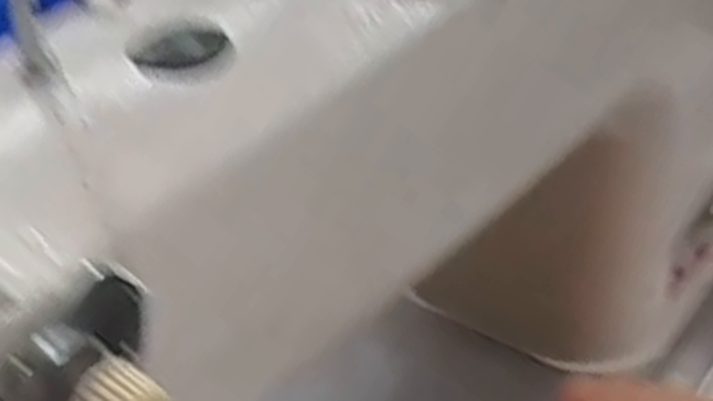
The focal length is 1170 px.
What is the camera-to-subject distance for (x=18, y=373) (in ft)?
0.643

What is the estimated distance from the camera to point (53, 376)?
7.77 inches

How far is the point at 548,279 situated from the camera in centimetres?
53.0

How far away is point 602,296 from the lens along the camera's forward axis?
544 millimetres

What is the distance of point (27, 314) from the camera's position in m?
0.198

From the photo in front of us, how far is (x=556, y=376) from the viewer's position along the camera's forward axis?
470 mm

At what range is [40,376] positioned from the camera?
0.197 m

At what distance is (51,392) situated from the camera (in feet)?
0.647

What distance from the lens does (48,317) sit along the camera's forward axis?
0.653 feet
